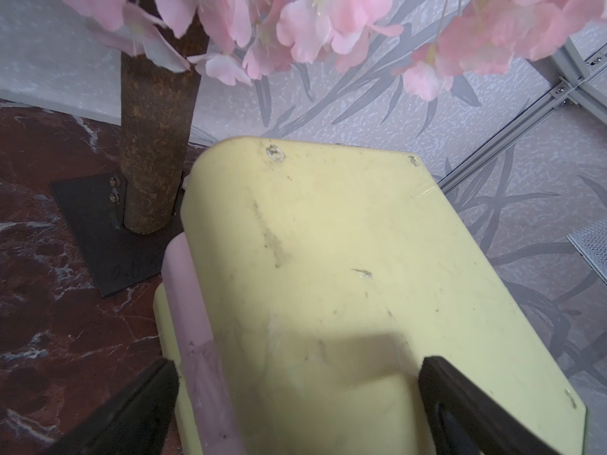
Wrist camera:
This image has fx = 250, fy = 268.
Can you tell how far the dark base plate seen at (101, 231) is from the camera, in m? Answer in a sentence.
In camera coordinates, the dark base plate seen at (101, 231) has a depth of 0.275 meters.
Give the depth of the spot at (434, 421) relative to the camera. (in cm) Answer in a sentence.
The distance from the camera to the spot at (434, 421) is 8.8 centimeters.
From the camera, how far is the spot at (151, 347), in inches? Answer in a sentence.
The distance between the lens and the spot at (151, 347) is 9.8 inches.
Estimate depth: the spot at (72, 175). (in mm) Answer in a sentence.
In camera coordinates, the spot at (72, 175) has a depth of 294 millimeters.
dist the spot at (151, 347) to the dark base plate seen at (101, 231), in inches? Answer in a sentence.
The distance from the spot at (151, 347) to the dark base plate seen at (101, 231) is 5.2 inches.
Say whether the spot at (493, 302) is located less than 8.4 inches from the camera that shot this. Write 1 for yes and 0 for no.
1
